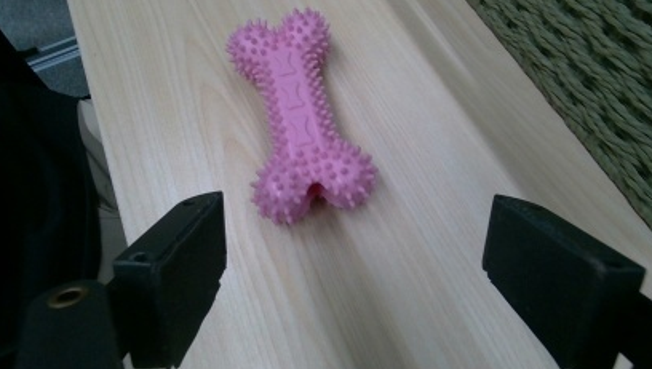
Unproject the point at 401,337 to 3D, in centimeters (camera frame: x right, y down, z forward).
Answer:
(3.4, 6.9, 15.6)

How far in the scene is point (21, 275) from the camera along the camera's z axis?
0.225m

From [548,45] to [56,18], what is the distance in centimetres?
145.6

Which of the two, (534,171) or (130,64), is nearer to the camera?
(534,171)

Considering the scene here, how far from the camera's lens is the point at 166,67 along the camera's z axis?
0.218 metres

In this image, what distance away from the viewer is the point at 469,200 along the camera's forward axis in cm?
17.5

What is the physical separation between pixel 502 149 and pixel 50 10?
1.500 m

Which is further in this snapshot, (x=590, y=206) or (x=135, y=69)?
(x=135, y=69)

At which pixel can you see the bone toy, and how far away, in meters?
(302,114), 0.168 meters

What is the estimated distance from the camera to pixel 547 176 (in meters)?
0.177

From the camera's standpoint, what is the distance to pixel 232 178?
0.618 feet

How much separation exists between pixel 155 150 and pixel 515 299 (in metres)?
0.189

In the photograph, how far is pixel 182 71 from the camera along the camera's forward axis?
8.52 inches

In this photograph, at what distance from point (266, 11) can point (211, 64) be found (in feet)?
0.170

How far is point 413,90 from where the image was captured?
0.654 feet

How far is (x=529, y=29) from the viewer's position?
0.599 ft

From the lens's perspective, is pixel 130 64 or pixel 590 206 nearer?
pixel 590 206

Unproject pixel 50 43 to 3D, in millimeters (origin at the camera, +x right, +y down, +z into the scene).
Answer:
(-858, -438, 1060)
